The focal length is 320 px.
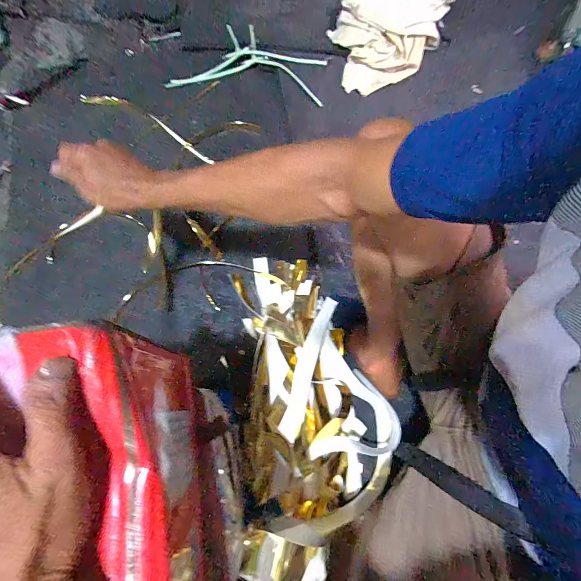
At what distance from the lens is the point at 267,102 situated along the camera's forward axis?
2.581 feet

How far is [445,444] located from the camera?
40.9 centimetres

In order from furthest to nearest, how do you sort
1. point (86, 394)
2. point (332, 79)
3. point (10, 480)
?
point (332, 79) → point (86, 394) → point (10, 480)

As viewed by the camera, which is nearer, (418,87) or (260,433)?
(260,433)

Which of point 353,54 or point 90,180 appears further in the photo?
point 353,54

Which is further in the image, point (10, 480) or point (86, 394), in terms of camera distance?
point (86, 394)

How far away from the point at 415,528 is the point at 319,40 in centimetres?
99.1

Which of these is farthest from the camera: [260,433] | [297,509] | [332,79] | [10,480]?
[332,79]

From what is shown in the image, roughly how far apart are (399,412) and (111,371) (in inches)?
18.89

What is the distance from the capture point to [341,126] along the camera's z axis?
2.705 ft

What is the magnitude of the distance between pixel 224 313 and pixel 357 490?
1.395ft

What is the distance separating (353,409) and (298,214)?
1.403ft

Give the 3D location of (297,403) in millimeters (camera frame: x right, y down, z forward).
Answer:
(13, 202, 567)

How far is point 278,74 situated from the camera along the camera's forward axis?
2.435 ft

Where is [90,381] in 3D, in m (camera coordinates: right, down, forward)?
(-0.115, 0.053, 0.182)

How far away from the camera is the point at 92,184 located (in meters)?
0.379

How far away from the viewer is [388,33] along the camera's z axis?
770mm

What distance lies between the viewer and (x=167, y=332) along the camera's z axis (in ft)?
2.106

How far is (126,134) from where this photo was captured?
2.526 feet

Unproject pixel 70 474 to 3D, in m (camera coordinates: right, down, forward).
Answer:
(-0.109, 0.091, 0.157)

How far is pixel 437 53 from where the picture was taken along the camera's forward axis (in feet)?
2.624

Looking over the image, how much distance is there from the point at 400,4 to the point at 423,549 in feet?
3.460

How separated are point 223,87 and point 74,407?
831mm
